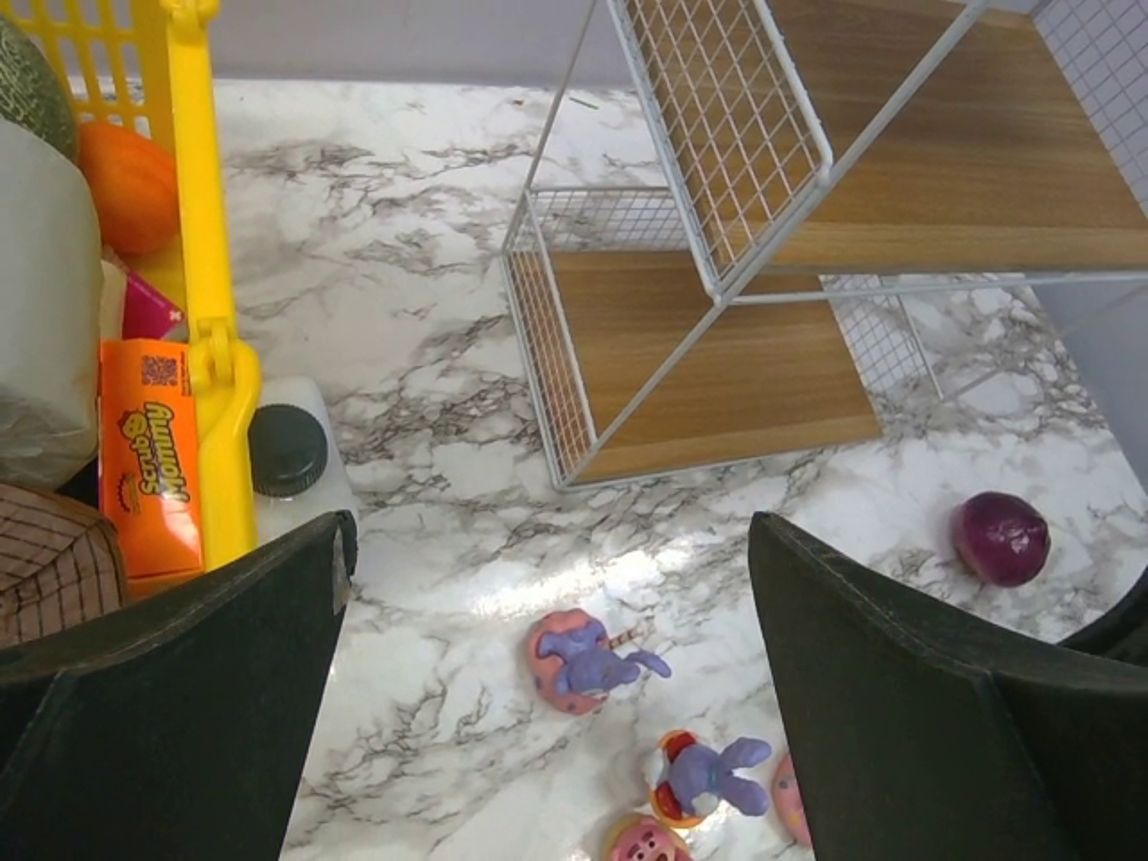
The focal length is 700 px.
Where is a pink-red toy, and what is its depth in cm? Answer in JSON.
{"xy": [786, 811], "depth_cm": 45.2}
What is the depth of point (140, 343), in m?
0.302
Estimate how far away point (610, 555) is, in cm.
49.3
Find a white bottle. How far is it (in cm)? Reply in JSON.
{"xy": [300, 483], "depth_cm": 27.7}
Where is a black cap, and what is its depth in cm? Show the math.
Position in the image: (284, 434)
Opposite edges: (283, 405), (293, 496)
Size in pixels = sqrt((293 - 283)^2 + (496 - 405)^2) = 92 px
Actual size ≈ 3.6 cm
Depth = focal length * actual size / size in pixels = 700 * 3.6 / 92 = 27.4 cm
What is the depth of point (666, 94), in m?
0.316
